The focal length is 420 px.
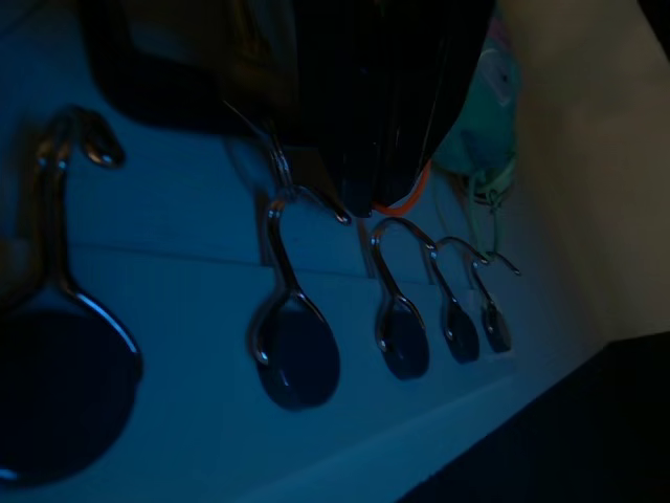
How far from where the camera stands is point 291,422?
78mm

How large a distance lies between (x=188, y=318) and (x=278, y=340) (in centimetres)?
1.8

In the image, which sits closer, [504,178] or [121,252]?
[121,252]

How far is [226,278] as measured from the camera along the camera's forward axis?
3.01 inches

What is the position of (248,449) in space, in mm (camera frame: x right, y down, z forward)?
(-14, 32, 70)

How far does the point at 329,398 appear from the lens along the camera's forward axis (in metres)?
0.085

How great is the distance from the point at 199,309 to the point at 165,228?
0.59 inches

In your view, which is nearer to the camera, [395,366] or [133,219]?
[133,219]

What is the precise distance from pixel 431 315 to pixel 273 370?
0.229 ft

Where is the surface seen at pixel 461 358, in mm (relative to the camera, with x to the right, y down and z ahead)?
(44, 33, 140)

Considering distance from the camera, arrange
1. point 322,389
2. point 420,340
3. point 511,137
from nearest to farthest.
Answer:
point 322,389
point 420,340
point 511,137

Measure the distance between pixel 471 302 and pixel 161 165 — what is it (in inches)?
5.04

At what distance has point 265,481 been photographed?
0.070 m

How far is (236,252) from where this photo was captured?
8.0 centimetres

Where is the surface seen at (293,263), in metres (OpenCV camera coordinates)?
(-0.009, 0.001, 0.091)

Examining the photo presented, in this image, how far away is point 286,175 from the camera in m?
0.092

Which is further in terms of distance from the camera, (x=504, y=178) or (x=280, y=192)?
(x=504, y=178)

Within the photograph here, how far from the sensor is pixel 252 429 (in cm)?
7.2

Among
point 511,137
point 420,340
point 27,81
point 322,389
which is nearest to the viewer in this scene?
point 27,81

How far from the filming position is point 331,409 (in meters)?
0.087

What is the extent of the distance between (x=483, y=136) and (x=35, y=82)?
143 millimetres

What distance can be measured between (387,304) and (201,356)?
2.30 inches

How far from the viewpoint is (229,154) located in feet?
0.282
